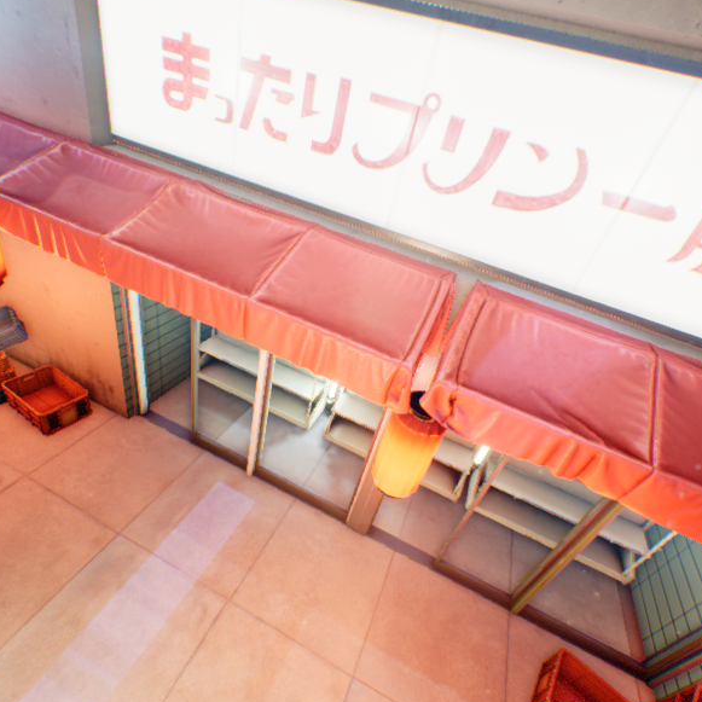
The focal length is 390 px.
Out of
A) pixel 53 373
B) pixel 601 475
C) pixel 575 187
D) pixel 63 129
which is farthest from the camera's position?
pixel 53 373

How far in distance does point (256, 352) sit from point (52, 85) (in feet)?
13.8

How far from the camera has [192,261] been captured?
3002mm

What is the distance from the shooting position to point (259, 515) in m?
5.07

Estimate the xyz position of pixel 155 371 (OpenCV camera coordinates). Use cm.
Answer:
(-301, 32, 597)

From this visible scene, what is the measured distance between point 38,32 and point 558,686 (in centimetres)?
825

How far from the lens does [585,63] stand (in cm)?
237

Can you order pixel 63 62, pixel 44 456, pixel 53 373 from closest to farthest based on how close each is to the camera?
1. pixel 63 62
2. pixel 44 456
3. pixel 53 373

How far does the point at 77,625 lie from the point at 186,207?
4095 millimetres

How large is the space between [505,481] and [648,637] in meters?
2.31

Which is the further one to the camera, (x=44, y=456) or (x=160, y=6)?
(x=44, y=456)

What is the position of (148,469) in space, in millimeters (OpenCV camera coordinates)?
(-2741, 1603, 5253)

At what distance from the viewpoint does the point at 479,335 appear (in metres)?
2.67

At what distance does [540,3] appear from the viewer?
2.16m

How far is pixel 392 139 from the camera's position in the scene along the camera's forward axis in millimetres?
2969

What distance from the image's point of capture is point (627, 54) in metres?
2.28

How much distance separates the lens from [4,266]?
4.58 m

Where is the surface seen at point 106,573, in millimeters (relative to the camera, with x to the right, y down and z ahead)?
(-2609, 2381, 4166)

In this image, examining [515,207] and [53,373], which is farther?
[53,373]

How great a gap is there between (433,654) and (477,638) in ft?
1.98

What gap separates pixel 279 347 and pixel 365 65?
215cm

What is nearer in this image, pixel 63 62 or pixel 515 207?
pixel 515 207

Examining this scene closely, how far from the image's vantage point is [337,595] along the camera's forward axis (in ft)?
14.7
